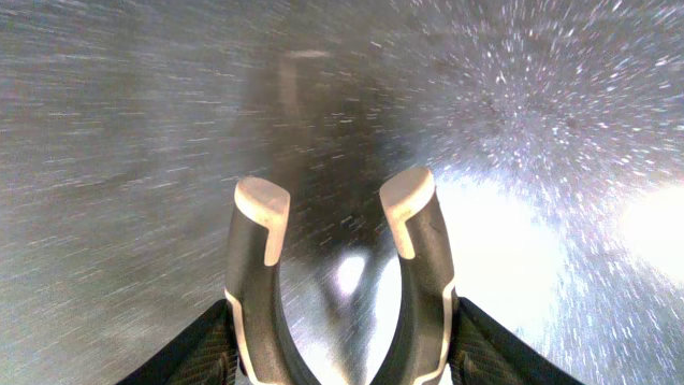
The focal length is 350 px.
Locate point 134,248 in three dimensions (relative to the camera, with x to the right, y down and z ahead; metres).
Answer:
(-0.088, 0.024, 0.144)

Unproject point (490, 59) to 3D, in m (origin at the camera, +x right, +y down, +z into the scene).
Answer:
(0.054, -0.049, 0.128)

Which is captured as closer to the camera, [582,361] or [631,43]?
[631,43]

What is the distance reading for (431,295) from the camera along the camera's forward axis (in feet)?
0.270

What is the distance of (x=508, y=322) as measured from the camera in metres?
0.147

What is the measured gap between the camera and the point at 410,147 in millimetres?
135

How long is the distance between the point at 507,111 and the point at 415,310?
8.7cm

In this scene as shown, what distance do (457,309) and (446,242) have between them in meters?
0.018

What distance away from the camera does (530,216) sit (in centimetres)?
13.9

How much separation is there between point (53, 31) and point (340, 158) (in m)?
0.119

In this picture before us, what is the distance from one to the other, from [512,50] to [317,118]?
0.248 feet

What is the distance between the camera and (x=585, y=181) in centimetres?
13.6

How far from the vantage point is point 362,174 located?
0.450 ft

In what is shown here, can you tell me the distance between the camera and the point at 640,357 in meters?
0.150

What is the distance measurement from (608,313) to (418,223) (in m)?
0.124

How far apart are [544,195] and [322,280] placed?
95 mm

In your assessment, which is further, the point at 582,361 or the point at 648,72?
the point at 582,361

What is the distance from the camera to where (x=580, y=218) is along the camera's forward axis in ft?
0.456

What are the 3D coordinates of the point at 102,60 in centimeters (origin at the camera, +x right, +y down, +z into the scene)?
(-9.2, -5.0, 13.0)

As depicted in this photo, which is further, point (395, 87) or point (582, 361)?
point (582, 361)

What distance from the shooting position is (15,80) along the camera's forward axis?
5.19 inches
